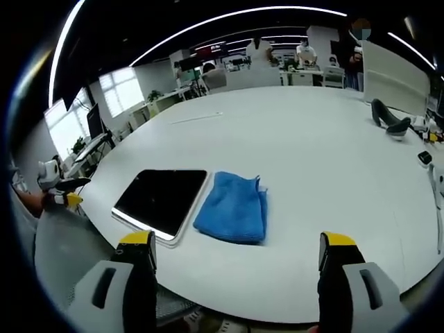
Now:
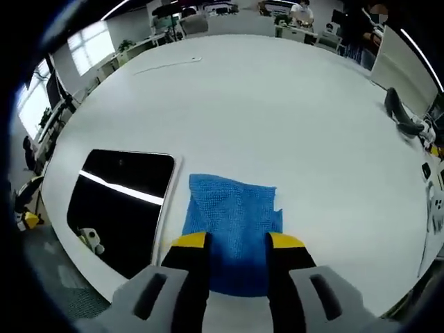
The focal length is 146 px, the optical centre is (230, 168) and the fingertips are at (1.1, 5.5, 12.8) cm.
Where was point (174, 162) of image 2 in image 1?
[206, 173]
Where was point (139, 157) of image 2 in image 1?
[180, 172]
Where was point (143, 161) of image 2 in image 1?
[184, 174]
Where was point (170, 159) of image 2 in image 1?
[204, 172]
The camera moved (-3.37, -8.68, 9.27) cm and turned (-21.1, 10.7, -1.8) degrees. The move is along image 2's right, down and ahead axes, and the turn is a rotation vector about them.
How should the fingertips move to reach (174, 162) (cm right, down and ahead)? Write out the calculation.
Match in image 1: (206, 173)
Lens distortion: small
With the camera's turn undone = (206, 173) rotated by (21.1, -10.7, 1.8) degrees = (175, 115)
Parallax in y = 115 − 162 = -47 px
Pixels from centre = 115 − 168 = -53 px
Depth = (focal length × move down − pixels from centre × move ahead) ÷ parallax = (146 × (-8.68) − (-53) × 9.27) ÷ (-47) = (-1267.28 − (-491.31)) ÷ (-47) = -775.97 ÷ (-47) = 16.5 cm
Right of the camera ≈ -6.7 cm
Down from the camera ≈ -0.7 cm
From the fingertips = (right, down, depth) − fingertips = (-6.7, -0.7, 16.5) − (1.1, 5.5, 12.8) = (-7.8, -6.2, 3.7) cm
Would closing now pinch that exact spot? no
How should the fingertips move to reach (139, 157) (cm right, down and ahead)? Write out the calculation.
Match in image 1: (180, 172)
Lens distortion: significant, but it mostly cancels in the depth
With the camera's turn undone = (180, 172) rotated by (21.1, -10.7, 1.8) degrees = (143, 111)
Parallax in y = 111 − 157 = -46 px
Pixels from centre = 111 − 168 = -57 px
Depth = (focal length × move down − pixels from centre × move ahead) ÷ parallax = (146 × (-8.68) − (-57) × 9.27) ÷ (-46) = (-1267.28 − (-528.39)) ÷ (-46) = -738.89 ÷ (-46) = 16.1 cm
Right of the camera ≈ -11.8 cm
Down from the camera ≈ -1.4 cm
From the fingertips = (right, down, depth) − fingertips = (-11.8, -1.4, 16.1) − (1.1, 5.5, 12.8) = (-12.9, -6.9, 3.3) cm
Would closing now pinch that exact spot? no
